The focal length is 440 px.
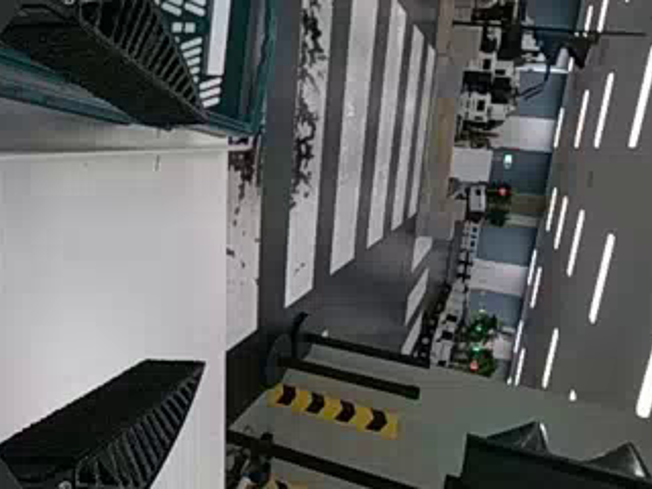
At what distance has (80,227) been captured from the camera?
455mm

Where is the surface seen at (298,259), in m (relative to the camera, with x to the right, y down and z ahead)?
(-0.167, 0.096, 2.821)

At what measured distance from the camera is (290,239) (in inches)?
105.05

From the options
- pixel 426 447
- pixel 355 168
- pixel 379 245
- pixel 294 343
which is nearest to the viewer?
pixel 426 447

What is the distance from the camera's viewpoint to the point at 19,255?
0.405 metres

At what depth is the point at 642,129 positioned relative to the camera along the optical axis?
16.475 feet

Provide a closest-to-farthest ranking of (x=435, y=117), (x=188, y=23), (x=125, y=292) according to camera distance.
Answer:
(x=188, y=23), (x=125, y=292), (x=435, y=117)

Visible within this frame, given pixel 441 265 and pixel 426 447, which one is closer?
pixel 426 447

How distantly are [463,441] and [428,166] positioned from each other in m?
4.816

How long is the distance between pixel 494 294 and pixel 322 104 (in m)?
12.537

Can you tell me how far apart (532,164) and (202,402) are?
555.42 inches

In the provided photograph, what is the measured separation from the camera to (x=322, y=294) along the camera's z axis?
11.011 feet

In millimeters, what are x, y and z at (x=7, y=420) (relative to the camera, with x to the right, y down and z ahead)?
(-285, 159, 421)

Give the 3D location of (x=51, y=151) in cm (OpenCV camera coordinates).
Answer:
(-24.0, -8.2, 40.8)

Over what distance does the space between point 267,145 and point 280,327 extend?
1115 millimetres

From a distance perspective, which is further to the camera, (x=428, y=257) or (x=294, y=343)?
(x=428, y=257)

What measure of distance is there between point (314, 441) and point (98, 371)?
7.975 feet

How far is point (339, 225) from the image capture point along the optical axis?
3.400m

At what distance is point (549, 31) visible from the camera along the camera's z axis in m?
5.354

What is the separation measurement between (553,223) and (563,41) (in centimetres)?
660.9

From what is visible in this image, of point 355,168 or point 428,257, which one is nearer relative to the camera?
point 355,168

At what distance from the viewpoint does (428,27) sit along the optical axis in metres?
5.109

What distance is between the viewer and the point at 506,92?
8691mm
